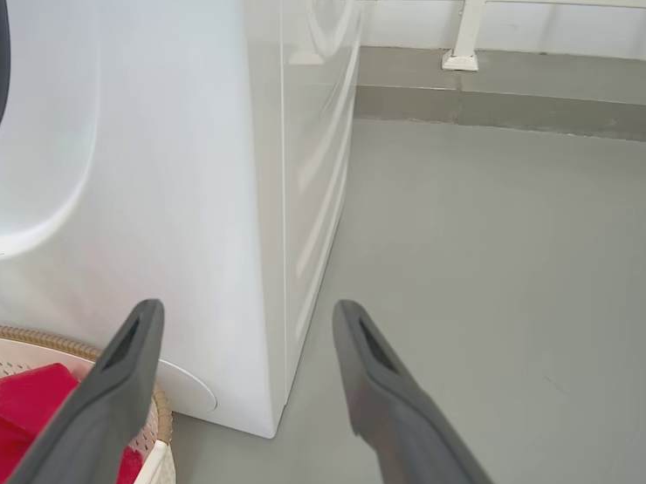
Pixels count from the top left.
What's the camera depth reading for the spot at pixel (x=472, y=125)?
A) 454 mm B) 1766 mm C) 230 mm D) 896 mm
D) 896 mm
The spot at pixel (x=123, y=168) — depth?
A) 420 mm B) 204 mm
B) 204 mm
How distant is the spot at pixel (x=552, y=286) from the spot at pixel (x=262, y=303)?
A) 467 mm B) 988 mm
A) 467 mm
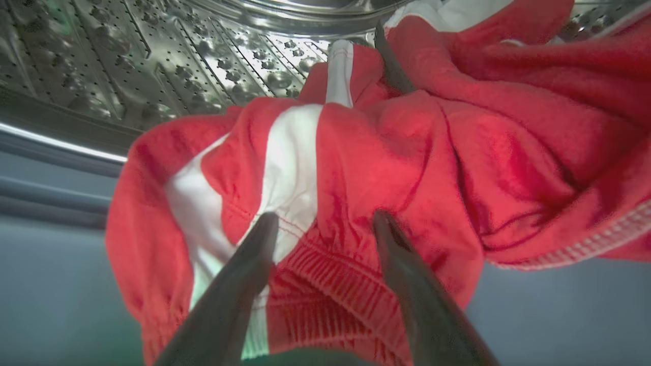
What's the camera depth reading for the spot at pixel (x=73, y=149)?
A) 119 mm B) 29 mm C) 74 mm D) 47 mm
A) 119 mm
